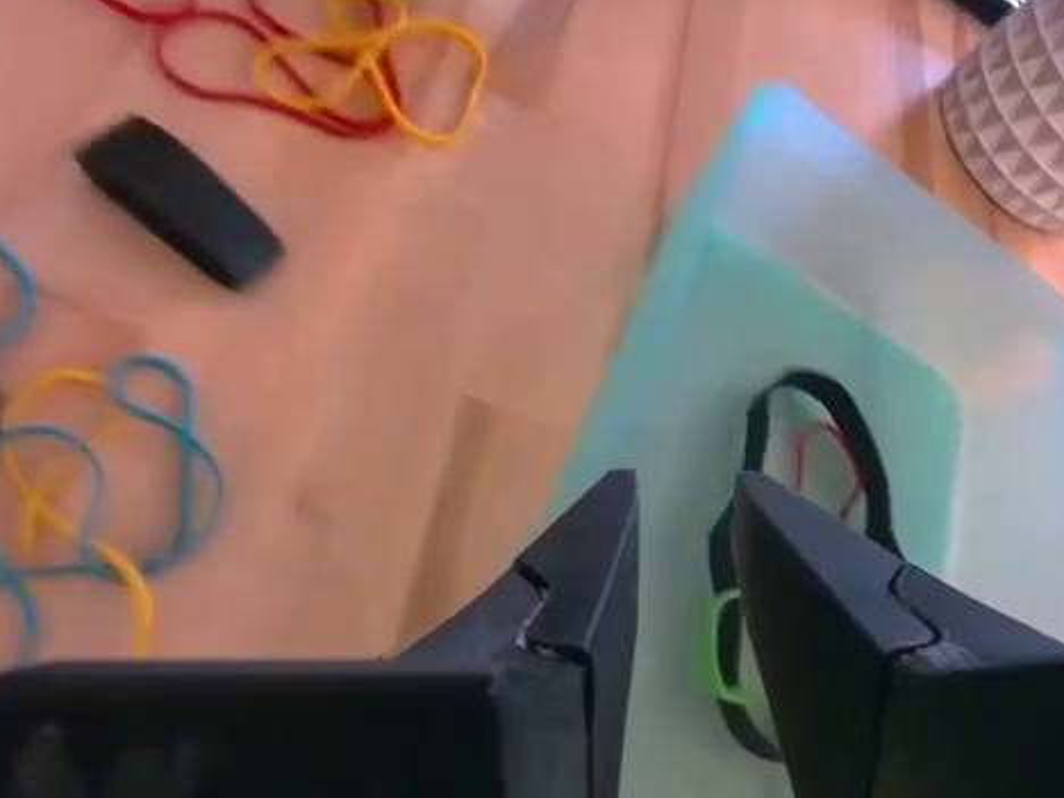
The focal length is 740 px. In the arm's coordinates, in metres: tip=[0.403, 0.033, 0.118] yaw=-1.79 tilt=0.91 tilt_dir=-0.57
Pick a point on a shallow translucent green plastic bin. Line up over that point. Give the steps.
Shallow translucent green plastic bin: pixel (826, 273)
Spot straight below the gripper: (490, 632)
Gap right in the image ≈ 0.137 m
Gap up in the image ≈ 0.165 m
Image right, in the arm's axes = (cos(yaw), sin(yaw)) = (cos(-1.79), sin(-1.79)) = (-0.217, -0.976)
Image up, in the arm's axes = (-sin(yaw), cos(yaw)) = (0.976, -0.217)
Move = gap right × image right + gap up × image up = 0.137 × (-0.217, -0.976) + 0.165 × (0.976, -0.217) = (0.131, -0.170) m
Goal = tip + move = (0.403, 0.033) + (0.131, -0.170) = (0.534, -0.137) m
Length of the move = √(0.131² + (-0.170)²) = 0.215 m
Already lined up (within 0.02 m)? 0.215 ≥ 0.02, so no
